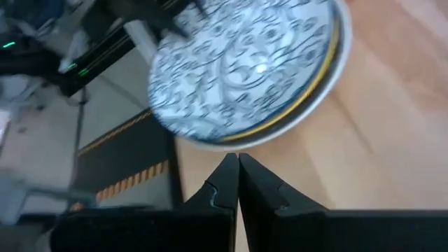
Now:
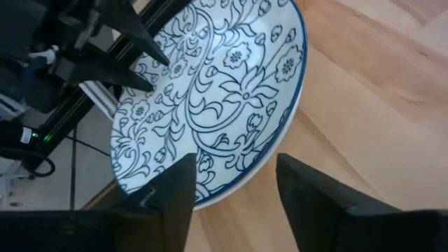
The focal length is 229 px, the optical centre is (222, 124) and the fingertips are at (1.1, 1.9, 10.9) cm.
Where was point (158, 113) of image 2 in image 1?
[194, 63]
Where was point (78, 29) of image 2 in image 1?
out of view
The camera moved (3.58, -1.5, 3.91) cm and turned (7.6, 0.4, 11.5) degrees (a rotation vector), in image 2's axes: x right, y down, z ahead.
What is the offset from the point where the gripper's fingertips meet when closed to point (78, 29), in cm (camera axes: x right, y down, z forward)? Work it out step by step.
Match in image 1: out of view, so can't triangulate
Depth: about 19.6 cm
Right of the camera: about -12.5 cm
Down from the camera: about -8.2 cm
Offset = (right, down, depth) - fingertips = (-12.5, -8.2, 19.6) - (1.1, 1.9, 10.9) = (-13.6, -10.1, 8.7) cm
Is that point where the fingertips would close? no
